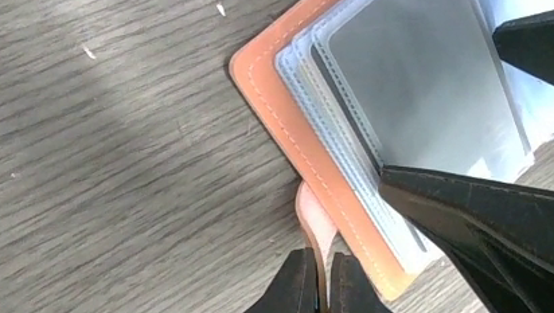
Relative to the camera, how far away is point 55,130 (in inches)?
5.54

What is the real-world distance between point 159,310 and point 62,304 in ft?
0.084

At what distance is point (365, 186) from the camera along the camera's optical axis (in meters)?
0.181

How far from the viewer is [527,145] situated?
212 millimetres

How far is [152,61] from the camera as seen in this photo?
0.485 ft

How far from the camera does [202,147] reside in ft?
0.520

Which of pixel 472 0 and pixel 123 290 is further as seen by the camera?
pixel 472 0

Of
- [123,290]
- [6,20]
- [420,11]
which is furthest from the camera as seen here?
[420,11]

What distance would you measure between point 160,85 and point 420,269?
11.1 cm

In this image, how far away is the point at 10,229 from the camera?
140mm

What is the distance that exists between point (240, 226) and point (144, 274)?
0.029 metres

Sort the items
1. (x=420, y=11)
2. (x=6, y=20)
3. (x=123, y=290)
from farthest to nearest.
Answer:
(x=420, y=11)
(x=123, y=290)
(x=6, y=20)

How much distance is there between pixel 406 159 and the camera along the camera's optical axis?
18.6cm

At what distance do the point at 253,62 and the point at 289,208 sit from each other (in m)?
0.045

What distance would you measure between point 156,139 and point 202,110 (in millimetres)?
14

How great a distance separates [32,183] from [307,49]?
7.8 cm

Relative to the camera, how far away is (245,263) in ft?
0.565

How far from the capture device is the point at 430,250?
0.663ft

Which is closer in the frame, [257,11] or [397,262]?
[257,11]

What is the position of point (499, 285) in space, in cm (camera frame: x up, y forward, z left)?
(-3.6, 15.5, -6.2)

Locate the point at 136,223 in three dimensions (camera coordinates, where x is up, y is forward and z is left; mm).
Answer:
(-18, 154, 36)

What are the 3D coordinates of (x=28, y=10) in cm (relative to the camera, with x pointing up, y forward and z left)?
(3.2, 13.3, 5.4)

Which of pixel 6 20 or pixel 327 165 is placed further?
pixel 327 165
